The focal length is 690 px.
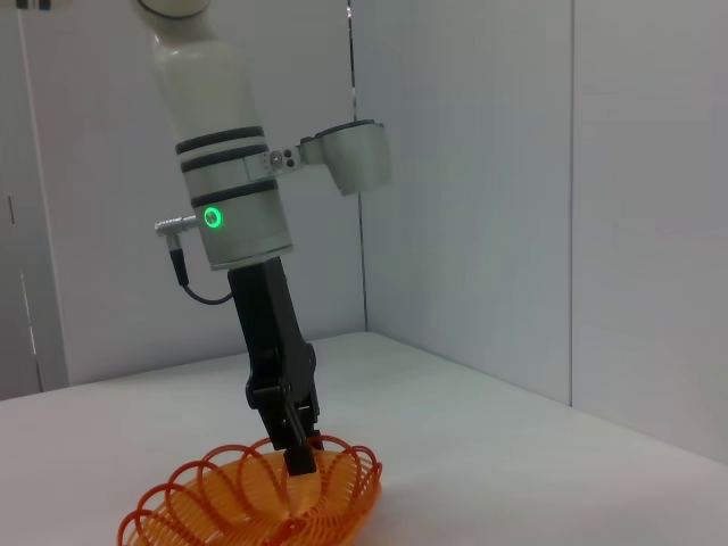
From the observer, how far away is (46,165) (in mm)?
790

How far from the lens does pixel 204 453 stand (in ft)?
1.97

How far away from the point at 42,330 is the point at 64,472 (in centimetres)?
70.2

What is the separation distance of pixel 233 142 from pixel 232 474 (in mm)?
214

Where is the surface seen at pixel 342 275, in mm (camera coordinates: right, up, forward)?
(-41, -2, 992)

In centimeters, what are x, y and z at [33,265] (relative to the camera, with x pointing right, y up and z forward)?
(-57.4, 1.5, 118.1)

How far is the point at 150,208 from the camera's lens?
84.9 centimetres

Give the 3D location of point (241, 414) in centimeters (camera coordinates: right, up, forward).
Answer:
(-12.9, -14.0, 68.8)

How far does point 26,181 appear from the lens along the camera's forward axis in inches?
44.46

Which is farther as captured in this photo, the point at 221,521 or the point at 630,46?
the point at 630,46

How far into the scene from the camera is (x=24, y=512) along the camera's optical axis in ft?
1.68

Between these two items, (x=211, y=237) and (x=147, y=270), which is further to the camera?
(x=147, y=270)

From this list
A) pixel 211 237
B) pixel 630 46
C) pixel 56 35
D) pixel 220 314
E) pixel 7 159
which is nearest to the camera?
pixel 211 237

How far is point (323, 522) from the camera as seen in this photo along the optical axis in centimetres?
42.9

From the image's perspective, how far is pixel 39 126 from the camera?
78.2 cm

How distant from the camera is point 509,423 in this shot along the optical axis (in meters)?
0.63

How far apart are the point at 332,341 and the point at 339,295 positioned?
0.08 metres

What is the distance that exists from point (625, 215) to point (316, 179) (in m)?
0.48

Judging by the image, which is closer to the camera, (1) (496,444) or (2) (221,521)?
(2) (221,521)

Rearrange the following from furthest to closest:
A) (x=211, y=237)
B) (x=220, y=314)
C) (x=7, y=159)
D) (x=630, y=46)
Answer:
(x=7, y=159), (x=220, y=314), (x=630, y=46), (x=211, y=237)

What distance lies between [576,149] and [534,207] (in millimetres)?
77

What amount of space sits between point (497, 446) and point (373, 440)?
107 millimetres

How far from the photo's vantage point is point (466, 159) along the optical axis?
75.0cm
